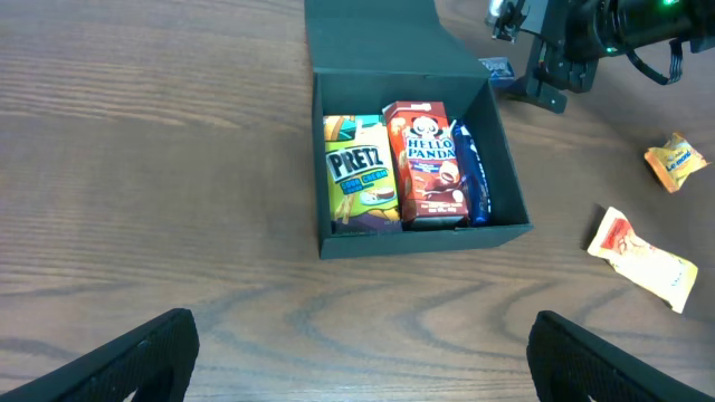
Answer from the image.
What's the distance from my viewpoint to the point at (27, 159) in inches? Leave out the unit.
15
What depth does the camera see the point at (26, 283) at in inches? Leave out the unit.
13
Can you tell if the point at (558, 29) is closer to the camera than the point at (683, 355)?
yep
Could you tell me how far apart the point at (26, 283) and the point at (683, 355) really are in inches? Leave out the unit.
27
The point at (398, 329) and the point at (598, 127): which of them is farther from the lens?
point at (598, 127)
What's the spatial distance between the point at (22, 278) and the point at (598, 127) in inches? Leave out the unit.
28
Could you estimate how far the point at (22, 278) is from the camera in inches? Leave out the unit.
13
